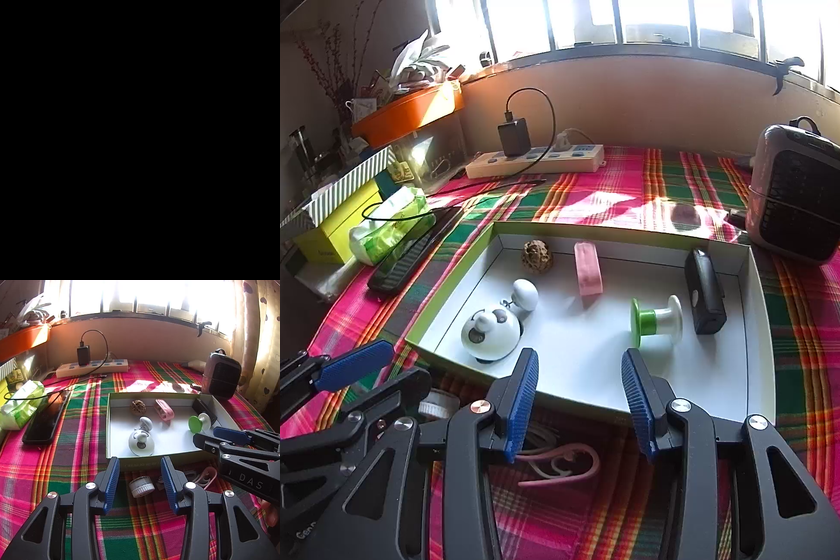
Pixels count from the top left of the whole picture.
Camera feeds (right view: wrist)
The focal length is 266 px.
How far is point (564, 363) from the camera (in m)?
0.177
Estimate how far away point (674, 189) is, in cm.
32.6
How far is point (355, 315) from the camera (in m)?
0.239
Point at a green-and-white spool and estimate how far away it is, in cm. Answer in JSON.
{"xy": [655, 321], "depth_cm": 16.3}
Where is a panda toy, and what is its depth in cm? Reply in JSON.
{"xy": [491, 334], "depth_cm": 17.7}
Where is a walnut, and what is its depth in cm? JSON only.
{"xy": [538, 256], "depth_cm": 21.9}
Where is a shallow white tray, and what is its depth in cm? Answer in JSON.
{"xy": [756, 345], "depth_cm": 14.7}
